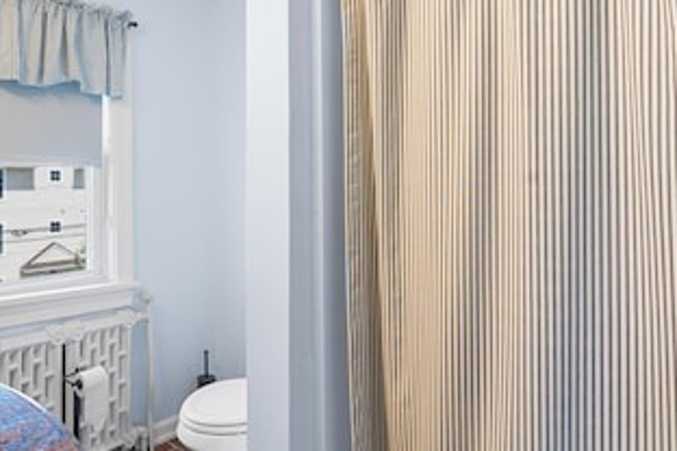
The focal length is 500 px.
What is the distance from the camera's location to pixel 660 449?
0.79m

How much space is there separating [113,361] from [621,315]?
1983 mm

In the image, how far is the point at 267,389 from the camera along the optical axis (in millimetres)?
1038

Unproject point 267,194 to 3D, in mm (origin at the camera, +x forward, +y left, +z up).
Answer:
(1014, 159, 67)

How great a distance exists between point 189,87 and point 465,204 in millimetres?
1973

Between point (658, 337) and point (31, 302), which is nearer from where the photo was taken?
point (658, 337)

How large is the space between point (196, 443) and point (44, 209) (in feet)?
3.93

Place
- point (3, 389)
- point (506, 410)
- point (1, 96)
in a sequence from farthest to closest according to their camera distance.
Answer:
point (1, 96)
point (506, 410)
point (3, 389)

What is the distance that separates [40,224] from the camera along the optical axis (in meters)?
1.99

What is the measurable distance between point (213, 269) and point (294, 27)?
6.32ft

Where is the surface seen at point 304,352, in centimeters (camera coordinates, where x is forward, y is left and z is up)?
(105, 9, -25)

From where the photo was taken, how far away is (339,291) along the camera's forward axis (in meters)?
1.11

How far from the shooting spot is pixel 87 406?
1.92 meters

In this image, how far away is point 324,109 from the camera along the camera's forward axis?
3.45 ft

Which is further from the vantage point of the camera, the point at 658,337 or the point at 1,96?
the point at 1,96

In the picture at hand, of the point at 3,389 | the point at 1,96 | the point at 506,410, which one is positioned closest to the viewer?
the point at 3,389

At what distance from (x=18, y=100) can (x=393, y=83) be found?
1.65m

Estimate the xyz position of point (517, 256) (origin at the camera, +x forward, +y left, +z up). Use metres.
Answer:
(0.90, -0.26, -0.04)

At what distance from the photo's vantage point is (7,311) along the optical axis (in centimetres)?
174

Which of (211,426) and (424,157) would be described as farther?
(211,426)

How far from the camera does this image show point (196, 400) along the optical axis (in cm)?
191

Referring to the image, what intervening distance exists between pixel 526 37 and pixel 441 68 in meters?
0.14

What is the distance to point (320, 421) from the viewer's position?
108 cm
